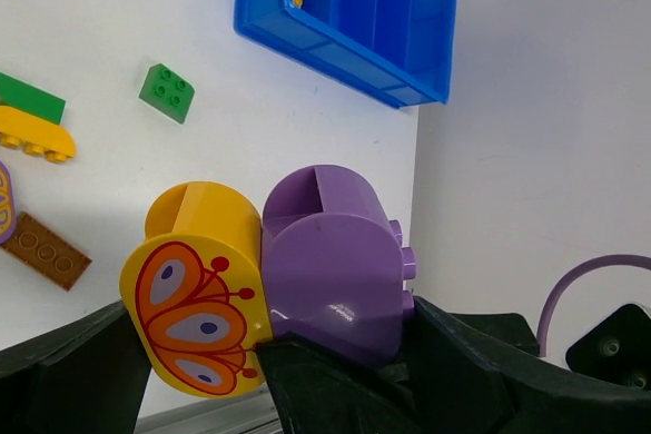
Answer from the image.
### Want the yellow lego @ (x=190, y=283) farther from the image centre? Push it from which side, left or right?
a: left
b: right
b

### From the camera's view, to catch the green square before it topples sideways into the purple lego @ (x=336, y=266), put the support on its left or right side?
a: left
b: right
b

### Suppose the green square is slid to the right in the camera's view while the gripper stays still. Relative to the gripper, is the green square moving toward it or away from it?
a: toward it
b: away from it
a

### Scanning the photo from top to bottom, which of the green square or the purple lego @ (x=336, y=266) would you reach last?
a: the purple lego
b: the green square
a

### To stretch a string straight from the camera to one object, which needs the longer string, the yellow lego @ (x=190, y=283) or the green square?
a: the yellow lego
b: the green square
b

### Does a tool sliding straight from the yellow lego @ (x=190, y=283) to the purple lego @ (x=336, y=266) move toward the image's left edge?
a: no
b: yes
a

